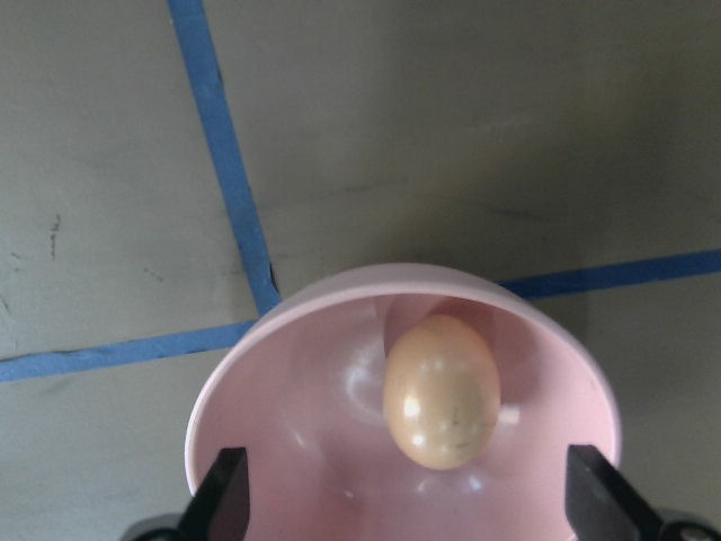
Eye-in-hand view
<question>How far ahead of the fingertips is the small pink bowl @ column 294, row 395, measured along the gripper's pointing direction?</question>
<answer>approx. 0.039 meters</answer>
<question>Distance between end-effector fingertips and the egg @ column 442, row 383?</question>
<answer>approx. 0.030 meters</answer>
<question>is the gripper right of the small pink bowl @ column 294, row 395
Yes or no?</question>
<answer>yes</answer>
